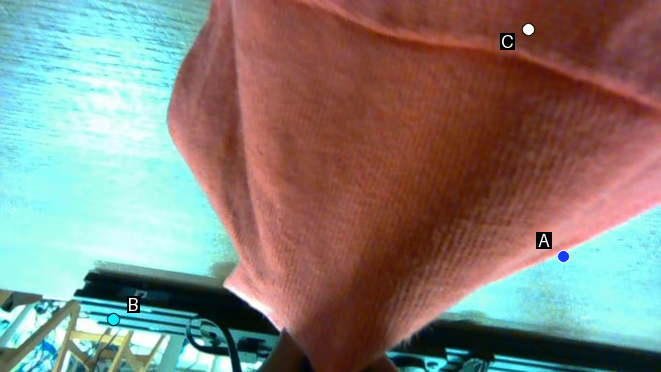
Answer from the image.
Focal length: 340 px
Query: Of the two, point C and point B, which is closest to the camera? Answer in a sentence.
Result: That would be point C.
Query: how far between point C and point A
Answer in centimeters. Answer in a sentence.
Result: I get 16.3 cm.
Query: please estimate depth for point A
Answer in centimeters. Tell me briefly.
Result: Looks like 20.5 cm.
